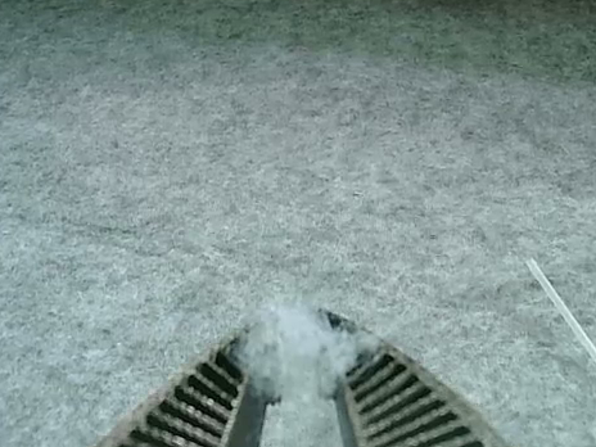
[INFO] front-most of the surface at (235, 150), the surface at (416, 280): the surface at (416, 280)
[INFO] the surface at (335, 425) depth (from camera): 19 centimeters
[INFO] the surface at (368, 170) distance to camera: 26 centimeters
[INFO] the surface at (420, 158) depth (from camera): 26 centimeters
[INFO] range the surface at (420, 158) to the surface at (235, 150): 9 centimeters
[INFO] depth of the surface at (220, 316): 22 centimeters
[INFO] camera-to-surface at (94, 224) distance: 25 centimeters
